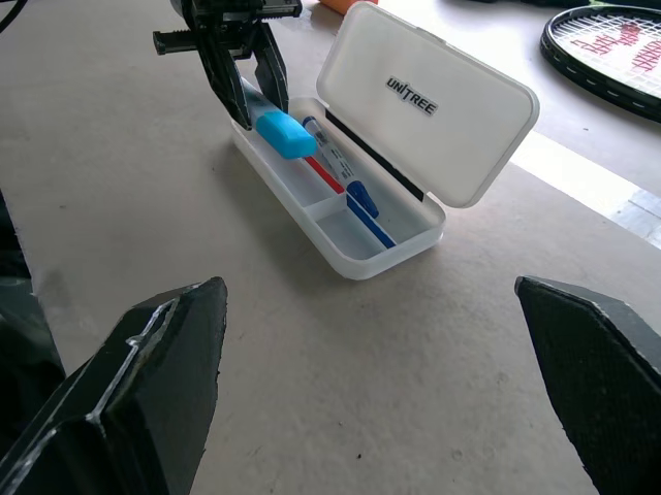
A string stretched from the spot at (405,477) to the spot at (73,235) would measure 257 mm.
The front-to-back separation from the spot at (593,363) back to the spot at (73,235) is 206 mm.
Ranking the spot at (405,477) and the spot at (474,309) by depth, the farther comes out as the spot at (474,309).
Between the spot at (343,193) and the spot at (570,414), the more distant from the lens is the spot at (343,193).
